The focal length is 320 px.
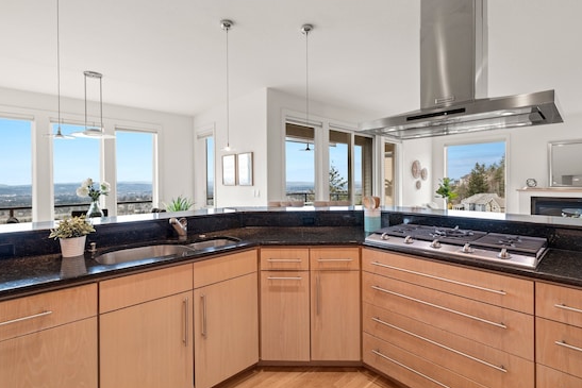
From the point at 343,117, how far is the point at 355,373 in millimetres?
4438

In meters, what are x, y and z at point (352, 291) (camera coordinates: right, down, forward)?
(0.41, 0.64, 2.12)

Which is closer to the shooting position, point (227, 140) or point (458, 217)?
point (458, 217)

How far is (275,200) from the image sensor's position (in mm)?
4691

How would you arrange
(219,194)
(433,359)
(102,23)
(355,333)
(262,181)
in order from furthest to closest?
(219,194) > (262,181) > (102,23) > (355,333) > (433,359)

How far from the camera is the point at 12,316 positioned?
4.16 feet

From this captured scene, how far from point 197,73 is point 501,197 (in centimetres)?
678

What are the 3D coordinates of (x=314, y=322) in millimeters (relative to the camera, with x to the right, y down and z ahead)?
(157, 855, 2151)

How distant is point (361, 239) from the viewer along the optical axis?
215 centimetres

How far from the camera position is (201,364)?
73.8 inches

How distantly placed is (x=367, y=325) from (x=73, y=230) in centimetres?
183

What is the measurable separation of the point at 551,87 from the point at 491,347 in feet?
14.6

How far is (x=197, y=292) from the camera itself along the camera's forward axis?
183 centimetres

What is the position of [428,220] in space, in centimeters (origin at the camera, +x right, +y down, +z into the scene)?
(102, 20, 236)

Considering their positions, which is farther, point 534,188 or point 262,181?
point 534,188

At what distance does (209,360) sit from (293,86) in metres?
3.57

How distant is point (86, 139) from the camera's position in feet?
16.8

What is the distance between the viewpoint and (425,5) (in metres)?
2.01

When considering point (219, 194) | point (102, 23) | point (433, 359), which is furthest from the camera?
point (219, 194)

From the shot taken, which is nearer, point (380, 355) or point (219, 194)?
point (380, 355)

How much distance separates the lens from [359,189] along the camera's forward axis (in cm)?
617

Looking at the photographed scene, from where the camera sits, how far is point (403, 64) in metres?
3.56

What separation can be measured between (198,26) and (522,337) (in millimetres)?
3009
